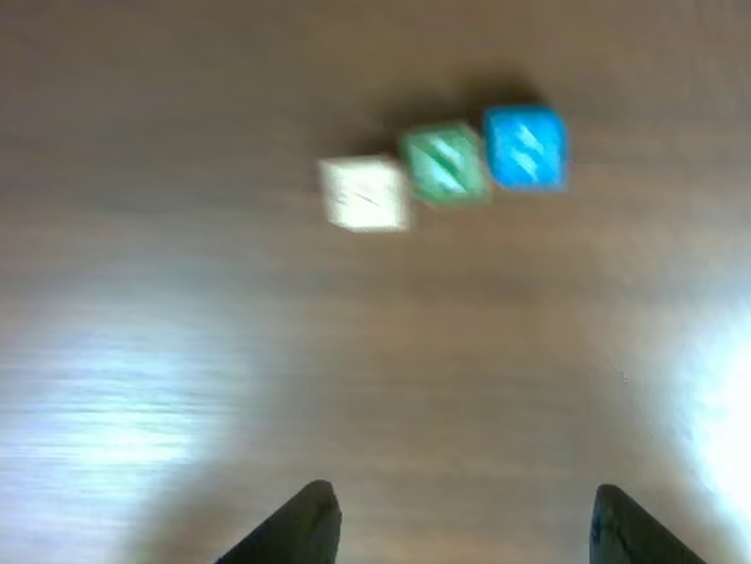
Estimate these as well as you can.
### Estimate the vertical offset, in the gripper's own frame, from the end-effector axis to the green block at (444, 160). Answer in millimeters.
up: 26

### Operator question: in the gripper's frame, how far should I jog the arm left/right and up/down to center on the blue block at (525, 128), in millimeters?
right: 27, up: 41

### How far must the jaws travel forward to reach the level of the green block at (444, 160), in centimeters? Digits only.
19.1

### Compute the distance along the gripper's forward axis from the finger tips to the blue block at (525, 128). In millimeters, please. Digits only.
188

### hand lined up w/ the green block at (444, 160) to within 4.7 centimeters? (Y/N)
Y

